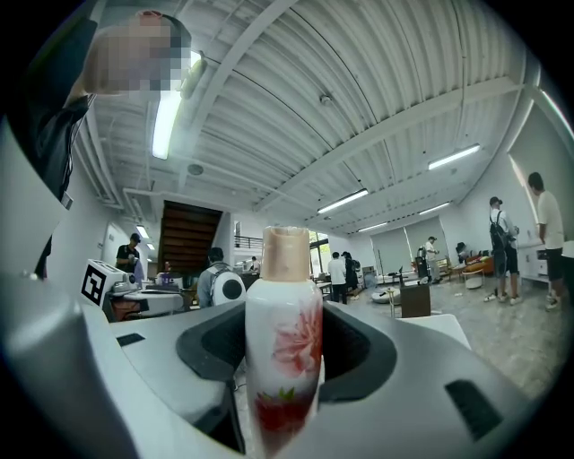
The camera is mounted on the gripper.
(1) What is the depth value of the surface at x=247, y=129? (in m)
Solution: 1.387 meters.
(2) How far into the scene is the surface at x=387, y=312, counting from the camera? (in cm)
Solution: 251.9 centimeters.
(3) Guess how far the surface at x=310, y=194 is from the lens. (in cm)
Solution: 293.6 centimeters.
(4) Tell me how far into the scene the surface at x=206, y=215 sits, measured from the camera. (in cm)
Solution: 284.9 centimeters.
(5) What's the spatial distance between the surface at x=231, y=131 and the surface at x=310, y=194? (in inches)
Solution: 79.2 inches.
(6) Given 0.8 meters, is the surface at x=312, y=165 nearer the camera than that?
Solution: Nope.
